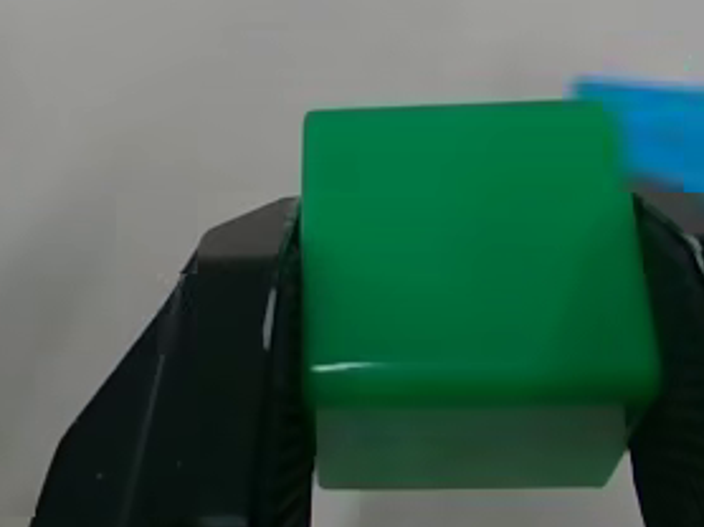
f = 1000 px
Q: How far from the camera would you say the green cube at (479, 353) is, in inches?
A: Around 3.0 in.
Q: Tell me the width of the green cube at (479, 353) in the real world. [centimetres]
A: The green cube at (479, 353): about 2.7 cm.
